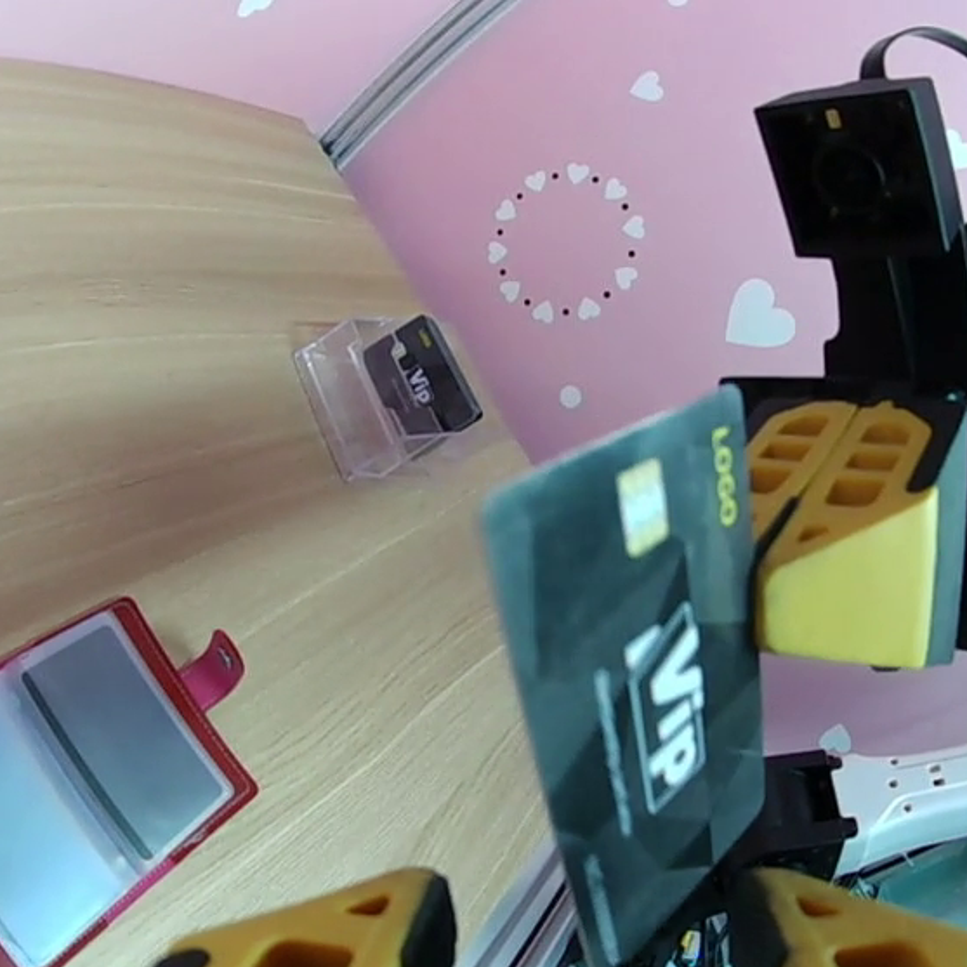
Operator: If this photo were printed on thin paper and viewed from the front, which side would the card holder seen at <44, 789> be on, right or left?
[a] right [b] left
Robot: b
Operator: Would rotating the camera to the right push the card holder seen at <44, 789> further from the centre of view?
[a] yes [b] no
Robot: a
